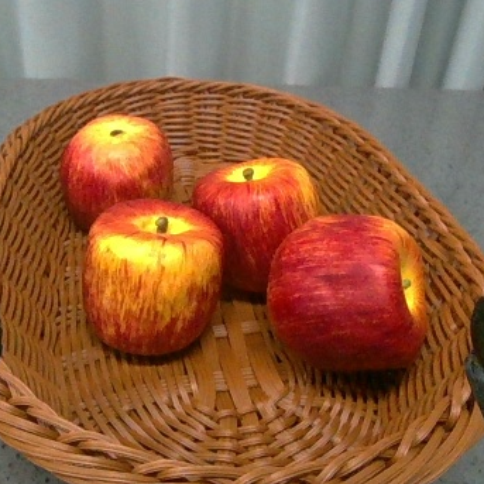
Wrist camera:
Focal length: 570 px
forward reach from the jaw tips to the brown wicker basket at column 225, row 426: 8.0 centimetres
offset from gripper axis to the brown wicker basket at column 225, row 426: right: 1.2 centimetres and down: 14.0 centimetres
